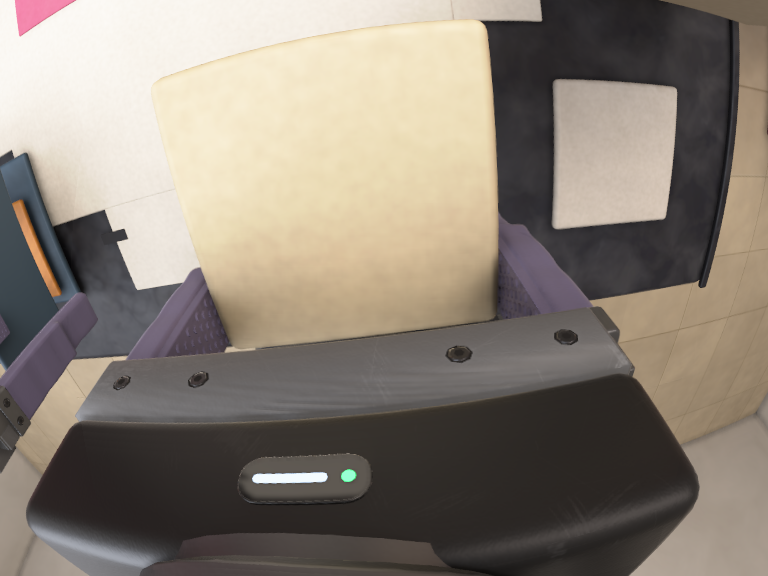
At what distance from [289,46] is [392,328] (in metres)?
0.10

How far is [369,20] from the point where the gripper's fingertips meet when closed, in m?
0.20

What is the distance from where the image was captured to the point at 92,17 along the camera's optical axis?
227 mm

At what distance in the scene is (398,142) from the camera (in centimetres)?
10.6

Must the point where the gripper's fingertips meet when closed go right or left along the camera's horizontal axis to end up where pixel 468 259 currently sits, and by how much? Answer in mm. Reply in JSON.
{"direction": "right", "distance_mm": 39}

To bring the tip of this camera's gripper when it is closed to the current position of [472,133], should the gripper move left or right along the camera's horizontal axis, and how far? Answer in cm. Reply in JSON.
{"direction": "right", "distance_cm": 3.7}

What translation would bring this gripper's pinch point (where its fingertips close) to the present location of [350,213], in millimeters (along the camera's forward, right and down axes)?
(-68, 2, 2)

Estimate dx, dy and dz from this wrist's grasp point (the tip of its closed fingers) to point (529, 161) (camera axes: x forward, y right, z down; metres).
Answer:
(0.140, 0.140, -0.088)

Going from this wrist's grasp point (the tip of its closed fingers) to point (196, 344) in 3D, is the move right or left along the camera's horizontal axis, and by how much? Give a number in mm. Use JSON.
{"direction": "left", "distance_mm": 48}

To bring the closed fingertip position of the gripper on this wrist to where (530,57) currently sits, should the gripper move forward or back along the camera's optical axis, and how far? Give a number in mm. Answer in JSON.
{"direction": "forward", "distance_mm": 93}

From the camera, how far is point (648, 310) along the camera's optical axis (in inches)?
45.89

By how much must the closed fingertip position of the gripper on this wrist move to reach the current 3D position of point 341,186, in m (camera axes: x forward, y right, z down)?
(-0.072, 0.000, -0.005)

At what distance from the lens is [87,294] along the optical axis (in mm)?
377

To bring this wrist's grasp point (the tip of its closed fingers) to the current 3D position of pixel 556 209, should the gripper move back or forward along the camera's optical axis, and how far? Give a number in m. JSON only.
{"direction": "forward", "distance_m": 0.155}

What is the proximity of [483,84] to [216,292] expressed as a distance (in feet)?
0.35

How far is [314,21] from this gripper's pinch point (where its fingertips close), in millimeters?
199

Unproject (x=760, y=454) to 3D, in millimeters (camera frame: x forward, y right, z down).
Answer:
(1404, 2147, 949)

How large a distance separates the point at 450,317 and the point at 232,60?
107mm

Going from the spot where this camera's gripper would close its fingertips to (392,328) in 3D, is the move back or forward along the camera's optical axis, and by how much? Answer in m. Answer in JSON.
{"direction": "back", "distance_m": 0.046}

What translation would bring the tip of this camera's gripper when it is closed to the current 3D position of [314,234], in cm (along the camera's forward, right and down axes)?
(-6.5, -0.9, 0.8)
